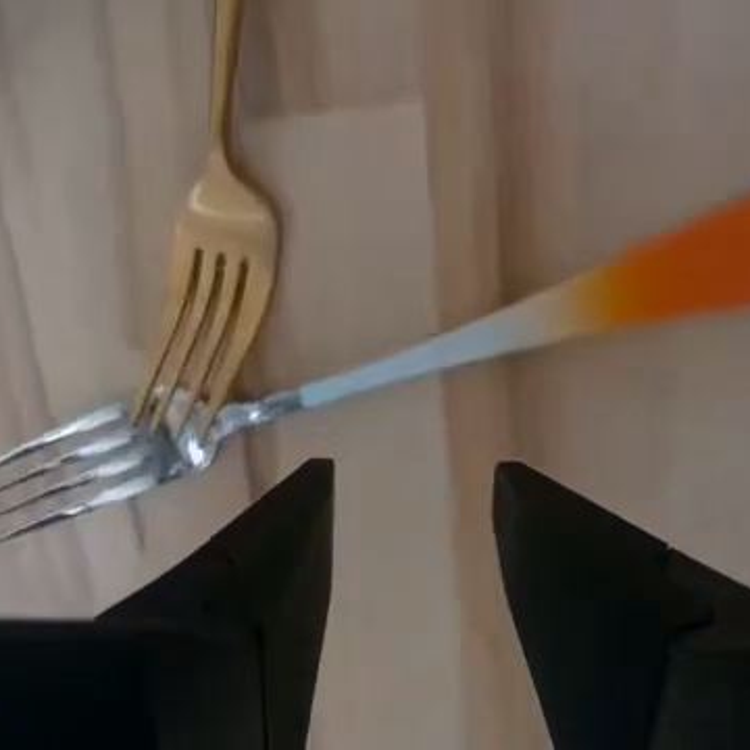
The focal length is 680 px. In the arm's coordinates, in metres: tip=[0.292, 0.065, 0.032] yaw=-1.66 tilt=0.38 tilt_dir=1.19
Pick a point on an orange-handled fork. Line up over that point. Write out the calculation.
Orange-handled fork: pixel (421, 357)
Going straight down, the gripper lands at: (480, 426)
Error right in the image ≈ -0.012 m
Error up in the image ≈ 0.015 m
Image right, in the arm's axes = (cos(yaw), sin(yaw)) = (cos(-1.66), sin(-1.66)) = (-0.089, -0.996)
Image up, in the arm's axes = (-sin(yaw), cos(yaw)) = (0.996, -0.089)
Move = error right · image right + error up · image up = -0.012 · (-0.089, -0.996) + 0.015 · (0.996, -0.089) = (0.016, 0.011) m
Target = tip + move = (0.292, 0.065) + (0.016, 0.011) = (0.308, 0.076) m
Distance to move = √(0.016² + 0.011²) = 0.019 m
Lined up already (within 0.02 m)? 0.019 < 0.02, so yes
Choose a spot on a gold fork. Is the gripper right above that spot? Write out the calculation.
Gold fork: pixel (215, 230)
Going straight down, the gripper lands at: (480, 426)
Error right in the image ≈ -0.060 m
Error up in the image ≈ 0.042 m
Image right, in the arm's axes = (cos(yaw), sin(yaw)) = (cos(-1.66), sin(-1.66)) = (-0.089, -0.996)
Image up, in the arm's axes = (-sin(yaw), cos(yaw)) = (0.996, -0.089)
Move = error right · image right + error up · image up = -0.060 · (-0.089, -0.996) + 0.042 · (0.996, -0.089) = (0.047, 0.056) m
Target = tip + move = (0.292, 0.065) + (0.047, 0.056) = (0.339, 0.121) m
Distance to move = √(0.047² + 0.056²) = 0.073 m
Lined up (within 0.02 m)? 0.073 ≥ 0.02, so no
